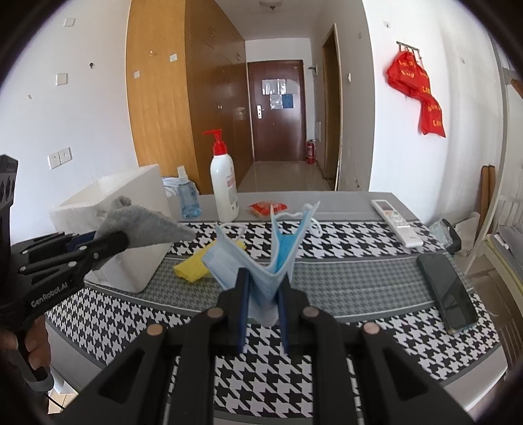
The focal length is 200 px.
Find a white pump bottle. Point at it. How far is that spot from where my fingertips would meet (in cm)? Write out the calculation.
Where the fingertips would meet: pixel (263, 277), depth ≈ 12.9 cm
White pump bottle: pixel (224, 186), depth ≈ 38.8 cm
Forward = object depth - fingertip depth = 38.8 - 12.9 = 25.9 cm
Right of the fingertips ≈ -7.6 cm
Down from the fingertips ≈ -10.8 cm
Total distance = sqrt(forward^2 + right^2 + down^2) = sqrt(25.9^2 + (-7.6)^2 + (-10.8)^2) = 29.1 cm
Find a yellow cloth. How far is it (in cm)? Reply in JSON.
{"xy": [193, 268], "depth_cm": 27.8}
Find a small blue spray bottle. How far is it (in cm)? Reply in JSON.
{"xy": [188, 196], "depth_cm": 44.4}
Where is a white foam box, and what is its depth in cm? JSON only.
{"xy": [146, 188], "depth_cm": 28.6}
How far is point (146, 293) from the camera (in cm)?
26.4
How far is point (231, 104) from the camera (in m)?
2.178
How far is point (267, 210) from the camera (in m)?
0.423
